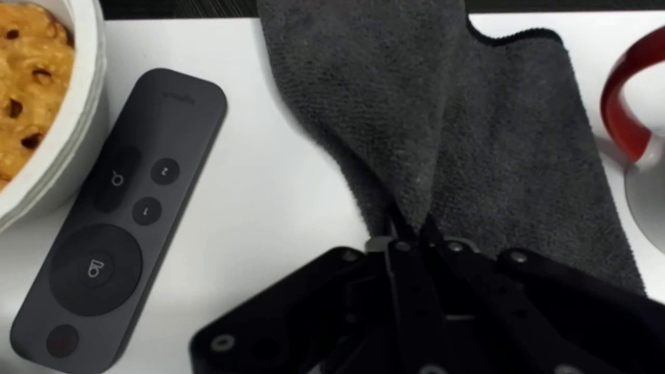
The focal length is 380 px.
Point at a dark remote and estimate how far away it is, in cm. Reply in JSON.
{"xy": [81, 307], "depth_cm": 16.1}
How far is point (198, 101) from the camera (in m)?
0.186
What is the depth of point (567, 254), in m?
0.172
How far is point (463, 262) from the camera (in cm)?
11.8
